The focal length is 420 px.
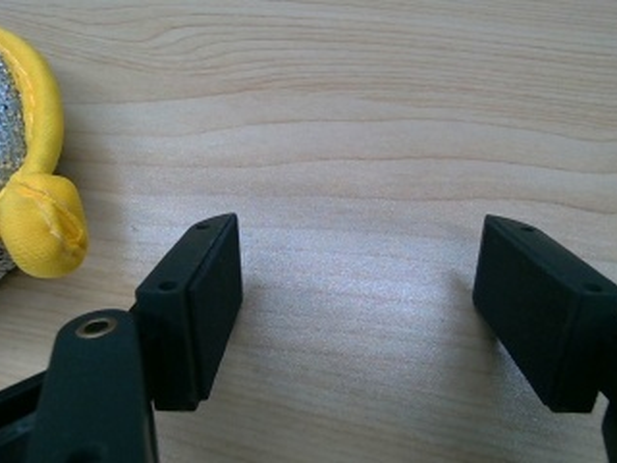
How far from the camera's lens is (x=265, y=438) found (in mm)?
94

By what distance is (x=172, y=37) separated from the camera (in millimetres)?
159

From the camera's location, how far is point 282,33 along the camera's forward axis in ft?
0.519

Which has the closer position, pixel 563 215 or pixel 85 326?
pixel 85 326

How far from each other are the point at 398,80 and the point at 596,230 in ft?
0.259

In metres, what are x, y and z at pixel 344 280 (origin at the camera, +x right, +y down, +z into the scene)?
(0.010, 0.013, 0.111)

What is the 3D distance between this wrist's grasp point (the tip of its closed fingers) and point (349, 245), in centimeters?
0.5

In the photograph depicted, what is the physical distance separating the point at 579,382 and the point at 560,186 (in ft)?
0.247

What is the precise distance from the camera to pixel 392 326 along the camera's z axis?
0.343ft

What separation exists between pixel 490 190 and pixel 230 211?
0.077 meters

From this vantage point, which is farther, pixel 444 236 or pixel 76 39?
pixel 76 39

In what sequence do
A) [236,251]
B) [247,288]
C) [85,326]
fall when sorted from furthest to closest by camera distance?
[247,288] → [236,251] → [85,326]

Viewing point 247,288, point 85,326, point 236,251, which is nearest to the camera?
point 85,326

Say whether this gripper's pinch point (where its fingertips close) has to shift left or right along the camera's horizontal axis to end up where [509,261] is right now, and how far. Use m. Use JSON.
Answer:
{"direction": "right", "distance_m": 0.025}

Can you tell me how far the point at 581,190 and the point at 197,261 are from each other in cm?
11.3

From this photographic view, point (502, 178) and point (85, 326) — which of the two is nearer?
point (85, 326)

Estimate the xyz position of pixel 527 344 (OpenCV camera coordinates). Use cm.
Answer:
(3.9, 2.0, 7.4)

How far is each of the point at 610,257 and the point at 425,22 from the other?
0.355ft

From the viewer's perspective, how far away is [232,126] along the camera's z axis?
0.137 meters

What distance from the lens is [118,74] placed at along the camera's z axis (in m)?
0.150

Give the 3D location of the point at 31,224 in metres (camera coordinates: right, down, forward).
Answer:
(-0.053, -0.001, 0.082)

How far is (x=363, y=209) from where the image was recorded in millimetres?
121

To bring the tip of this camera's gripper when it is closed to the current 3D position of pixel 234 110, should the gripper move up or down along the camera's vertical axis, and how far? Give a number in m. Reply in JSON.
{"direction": "up", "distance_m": 0.046}

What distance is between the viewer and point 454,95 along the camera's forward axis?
14.1cm

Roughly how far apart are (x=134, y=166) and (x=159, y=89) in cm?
3.3

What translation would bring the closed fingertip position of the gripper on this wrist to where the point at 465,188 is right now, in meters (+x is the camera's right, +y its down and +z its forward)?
(0.034, -0.019, 0.011)

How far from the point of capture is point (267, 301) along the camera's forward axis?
109mm
